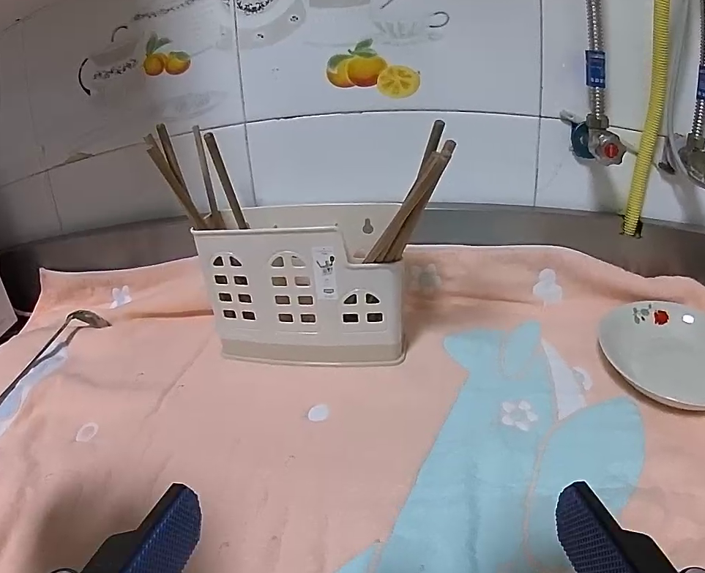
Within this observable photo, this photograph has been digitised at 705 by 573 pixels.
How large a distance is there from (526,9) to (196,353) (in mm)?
518

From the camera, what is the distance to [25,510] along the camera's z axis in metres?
0.277

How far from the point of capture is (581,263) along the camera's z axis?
47.2 cm

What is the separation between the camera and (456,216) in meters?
0.489

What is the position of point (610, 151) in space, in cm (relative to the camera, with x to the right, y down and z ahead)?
(24.9, -14.4, 38.1)

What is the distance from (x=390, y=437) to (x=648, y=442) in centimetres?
22.3

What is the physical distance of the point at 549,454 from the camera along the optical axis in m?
0.309

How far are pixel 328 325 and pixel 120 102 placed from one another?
40.1 centimetres

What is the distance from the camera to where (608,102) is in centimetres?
41.9

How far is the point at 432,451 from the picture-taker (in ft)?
1.072

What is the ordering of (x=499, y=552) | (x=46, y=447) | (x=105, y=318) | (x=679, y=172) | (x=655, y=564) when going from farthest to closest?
1. (x=105, y=318)
2. (x=679, y=172)
3. (x=46, y=447)
4. (x=499, y=552)
5. (x=655, y=564)

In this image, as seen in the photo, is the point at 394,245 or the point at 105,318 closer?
the point at 394,245

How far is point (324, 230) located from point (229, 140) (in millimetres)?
225

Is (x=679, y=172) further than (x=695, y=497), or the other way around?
(x=679, y=172)

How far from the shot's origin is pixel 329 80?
18.24 inches

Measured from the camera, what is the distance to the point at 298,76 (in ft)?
1.524

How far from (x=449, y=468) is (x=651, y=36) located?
19.75 inches

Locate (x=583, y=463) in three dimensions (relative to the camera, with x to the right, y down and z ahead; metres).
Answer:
(0.179, 0.131, 0.294)

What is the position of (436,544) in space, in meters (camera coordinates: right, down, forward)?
(0.054, 0.164, 0.251)

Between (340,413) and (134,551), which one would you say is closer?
(134,551)

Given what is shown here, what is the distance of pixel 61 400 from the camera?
401 millimetres

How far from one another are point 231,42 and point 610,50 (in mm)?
416

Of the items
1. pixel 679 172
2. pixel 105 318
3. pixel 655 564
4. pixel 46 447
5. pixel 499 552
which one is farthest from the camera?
pixel 105 318
